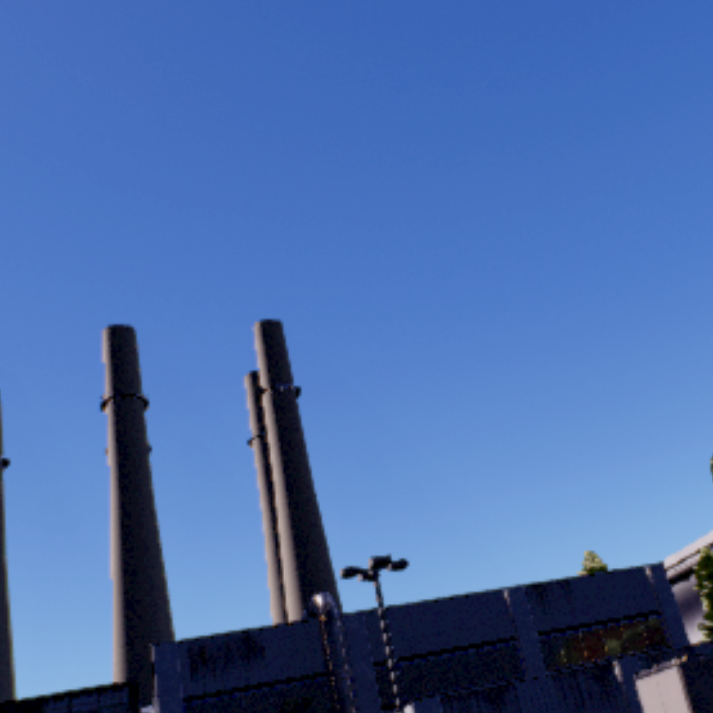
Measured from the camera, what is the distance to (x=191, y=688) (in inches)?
1317

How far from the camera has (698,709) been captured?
825 inches

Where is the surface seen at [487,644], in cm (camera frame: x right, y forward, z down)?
(618, 3663, 1355)

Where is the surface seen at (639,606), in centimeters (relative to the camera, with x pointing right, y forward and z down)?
(1424, 3904, 1269)

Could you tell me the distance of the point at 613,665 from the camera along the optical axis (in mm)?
29002

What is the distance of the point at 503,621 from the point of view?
37.3 metres

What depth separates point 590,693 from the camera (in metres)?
28.3

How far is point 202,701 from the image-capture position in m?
33.2

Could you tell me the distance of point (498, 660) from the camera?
36467mm

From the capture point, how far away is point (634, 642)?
3814 cm

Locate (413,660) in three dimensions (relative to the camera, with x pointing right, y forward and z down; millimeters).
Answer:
(2647, 35633, 13779)

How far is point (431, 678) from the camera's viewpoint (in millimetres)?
35488
